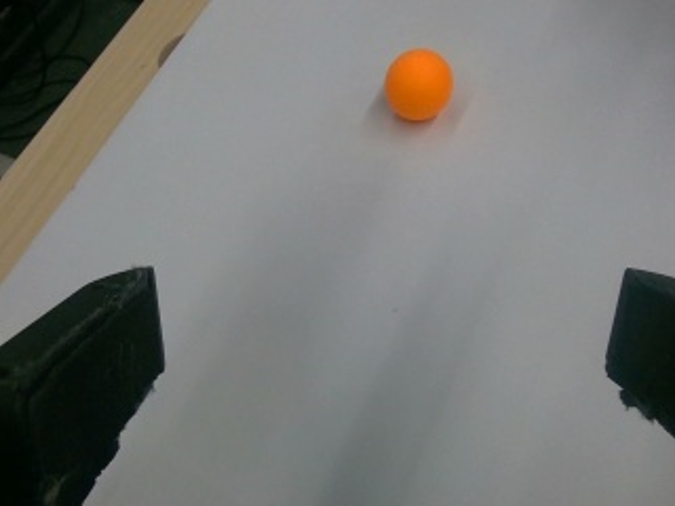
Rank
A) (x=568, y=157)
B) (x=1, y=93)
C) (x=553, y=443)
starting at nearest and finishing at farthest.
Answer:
1. (x=553, y=443)
2. (x=568, y=157)
3. (x=1, y=93)

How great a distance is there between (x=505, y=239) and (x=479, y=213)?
21 millimetres

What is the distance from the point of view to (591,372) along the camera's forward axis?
0.213 m

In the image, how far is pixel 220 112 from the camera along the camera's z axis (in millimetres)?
341

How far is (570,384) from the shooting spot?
213 millimetres

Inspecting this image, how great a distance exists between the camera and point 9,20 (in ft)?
5.575

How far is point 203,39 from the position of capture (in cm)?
38.2

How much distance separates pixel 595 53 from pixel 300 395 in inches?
10.89

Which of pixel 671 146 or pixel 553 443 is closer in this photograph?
pixel 553 443

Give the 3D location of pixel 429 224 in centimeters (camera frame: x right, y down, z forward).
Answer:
(5.3, -1.6, 26.4)

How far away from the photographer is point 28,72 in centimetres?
154.4

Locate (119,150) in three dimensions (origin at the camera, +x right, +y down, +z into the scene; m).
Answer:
(-0.163, -0.076, 0.343)

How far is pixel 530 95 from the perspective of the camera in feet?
0.935

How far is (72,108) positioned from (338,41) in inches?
9.34

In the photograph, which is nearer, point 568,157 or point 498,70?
point 568,157

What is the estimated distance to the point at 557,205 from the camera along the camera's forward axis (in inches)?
9.88

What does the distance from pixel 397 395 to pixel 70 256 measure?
236 mm

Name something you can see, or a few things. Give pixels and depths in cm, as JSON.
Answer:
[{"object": "ball", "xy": [418, 85], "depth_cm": 26.1}]
